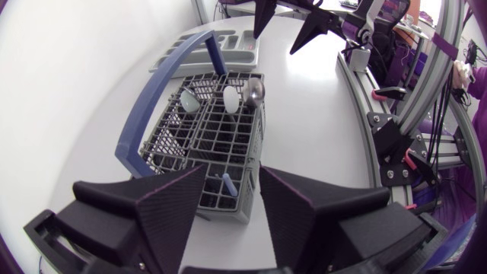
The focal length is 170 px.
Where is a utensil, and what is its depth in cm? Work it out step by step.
Pixel: (254, 88)
Edges: (253, 78), (253, 106)
Span in pixels = 106 − 78 = 28 px
True span ≈ 3.5 cm
Distance = focal length × true span / span in pixels = 170 × 3.5 / 28 = 21.2 cm
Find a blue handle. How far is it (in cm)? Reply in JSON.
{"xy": [127, 155], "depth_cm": 10.4}
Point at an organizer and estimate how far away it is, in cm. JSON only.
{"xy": [195, 138], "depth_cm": 20.8}
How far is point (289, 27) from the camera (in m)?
0.692
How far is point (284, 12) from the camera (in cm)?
89.4
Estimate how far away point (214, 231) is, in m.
0.237
